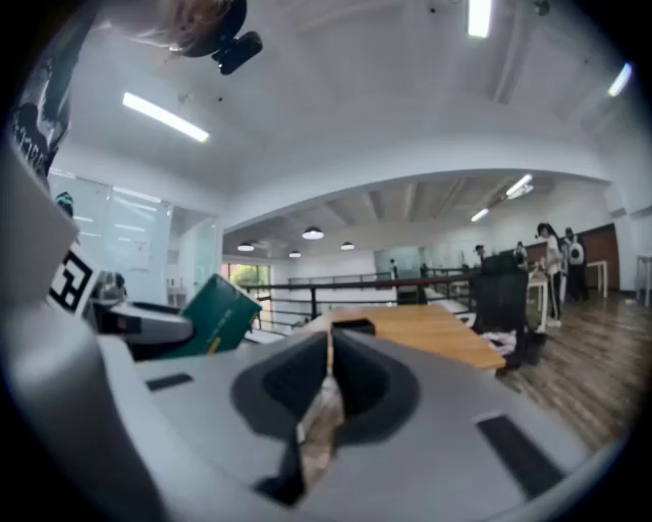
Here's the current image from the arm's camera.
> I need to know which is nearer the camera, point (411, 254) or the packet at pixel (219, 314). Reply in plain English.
The packet at pixel (219, 314), I think.
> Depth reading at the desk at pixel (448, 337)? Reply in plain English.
0.58 metres, roughly.
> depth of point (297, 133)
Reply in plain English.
Looks like 2.36 metres.
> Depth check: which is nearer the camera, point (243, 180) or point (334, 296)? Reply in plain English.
point (243, 180)
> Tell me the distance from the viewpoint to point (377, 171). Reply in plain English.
Depth: 1.70 metres.
